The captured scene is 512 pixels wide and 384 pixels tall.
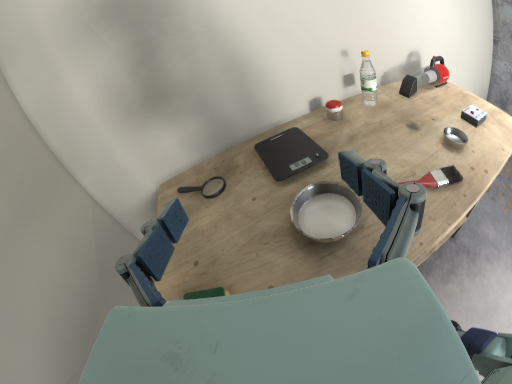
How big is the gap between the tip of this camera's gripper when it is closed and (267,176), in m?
0.428

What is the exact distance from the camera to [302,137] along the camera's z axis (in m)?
0.641

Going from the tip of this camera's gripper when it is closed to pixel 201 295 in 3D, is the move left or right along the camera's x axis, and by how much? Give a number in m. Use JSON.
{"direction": "left", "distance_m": 0.110}

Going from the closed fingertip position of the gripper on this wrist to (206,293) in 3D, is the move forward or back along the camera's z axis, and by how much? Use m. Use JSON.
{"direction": "forward", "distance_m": 0.201}

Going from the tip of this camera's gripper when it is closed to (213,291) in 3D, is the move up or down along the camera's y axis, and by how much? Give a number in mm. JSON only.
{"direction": "down", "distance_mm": 196}

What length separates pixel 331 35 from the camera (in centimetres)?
59.1

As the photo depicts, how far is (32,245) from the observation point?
1.098 ft

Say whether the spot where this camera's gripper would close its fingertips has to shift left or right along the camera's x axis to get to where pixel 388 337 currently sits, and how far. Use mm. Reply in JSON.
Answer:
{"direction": "right", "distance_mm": 22}

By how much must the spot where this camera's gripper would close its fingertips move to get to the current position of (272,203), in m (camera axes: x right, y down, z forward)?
(0.039, 0.032, 0.350)

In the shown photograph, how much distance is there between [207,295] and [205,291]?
0.034ft

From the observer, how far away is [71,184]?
59.5 centimetres

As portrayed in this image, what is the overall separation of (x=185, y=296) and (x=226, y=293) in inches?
3.53

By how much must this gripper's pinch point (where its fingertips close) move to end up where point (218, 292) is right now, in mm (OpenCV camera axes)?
(-74, 196, 195)

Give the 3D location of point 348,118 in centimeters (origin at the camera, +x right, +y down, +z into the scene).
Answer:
(33.1, -26.3, 66.9)

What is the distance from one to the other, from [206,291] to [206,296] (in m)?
0.011

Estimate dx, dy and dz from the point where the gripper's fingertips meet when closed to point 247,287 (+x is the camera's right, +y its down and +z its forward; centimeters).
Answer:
(-1.9, 19.4, 21.9)

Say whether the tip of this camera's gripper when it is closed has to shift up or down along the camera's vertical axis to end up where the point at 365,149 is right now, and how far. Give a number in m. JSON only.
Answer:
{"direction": "up", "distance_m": 0.119}

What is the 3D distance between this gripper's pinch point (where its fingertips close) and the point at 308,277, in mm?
272

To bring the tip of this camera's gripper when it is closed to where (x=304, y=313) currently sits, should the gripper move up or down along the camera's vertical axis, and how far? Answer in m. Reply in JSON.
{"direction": "down", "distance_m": 0.029}

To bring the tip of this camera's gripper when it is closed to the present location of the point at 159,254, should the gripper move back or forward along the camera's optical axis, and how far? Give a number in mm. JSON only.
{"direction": "back", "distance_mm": 44}
